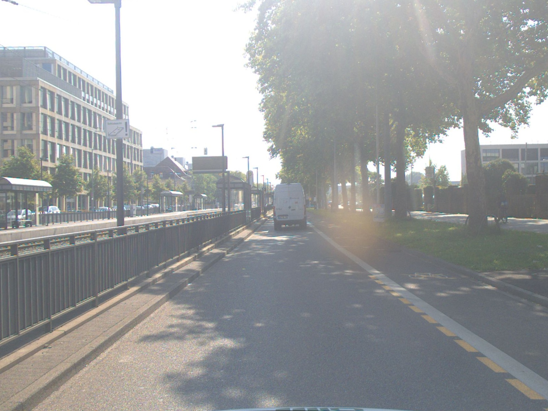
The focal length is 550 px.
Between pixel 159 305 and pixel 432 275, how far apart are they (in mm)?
6132

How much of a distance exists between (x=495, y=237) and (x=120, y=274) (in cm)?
1437

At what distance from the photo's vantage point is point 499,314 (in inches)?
308

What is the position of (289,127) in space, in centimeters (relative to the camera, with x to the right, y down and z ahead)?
(132, -636, 4754)

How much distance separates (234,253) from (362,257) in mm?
4325

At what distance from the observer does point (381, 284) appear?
10545 mm

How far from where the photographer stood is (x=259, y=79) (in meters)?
24.4

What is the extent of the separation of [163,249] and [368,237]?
1371cm

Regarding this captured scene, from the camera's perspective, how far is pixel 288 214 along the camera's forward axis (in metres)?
31.8

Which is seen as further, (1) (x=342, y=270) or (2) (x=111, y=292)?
(1) (x=342, y=270)

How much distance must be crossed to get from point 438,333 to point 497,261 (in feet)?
22.3

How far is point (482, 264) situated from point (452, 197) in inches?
1636

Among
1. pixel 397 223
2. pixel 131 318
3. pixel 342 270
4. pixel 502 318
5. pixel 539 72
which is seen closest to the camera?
pixel 131 318

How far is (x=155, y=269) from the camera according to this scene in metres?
10.8

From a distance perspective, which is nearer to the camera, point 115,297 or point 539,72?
point 115,297

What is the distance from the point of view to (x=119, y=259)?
8.29 m

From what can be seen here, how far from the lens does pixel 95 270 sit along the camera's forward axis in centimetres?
726

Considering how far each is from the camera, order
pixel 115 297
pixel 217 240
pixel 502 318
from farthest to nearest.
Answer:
pixel 217 240 → pixel 115 297 → pixel 502 318

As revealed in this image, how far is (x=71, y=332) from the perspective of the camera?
6.02 meters

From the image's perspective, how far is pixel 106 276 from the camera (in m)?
7.75

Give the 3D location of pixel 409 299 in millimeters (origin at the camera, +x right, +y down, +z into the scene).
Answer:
(2204, 1452, 8929)

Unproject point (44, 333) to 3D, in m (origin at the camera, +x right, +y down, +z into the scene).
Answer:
(-2.34, 1.24, 5.71)

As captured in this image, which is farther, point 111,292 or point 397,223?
point 397,223
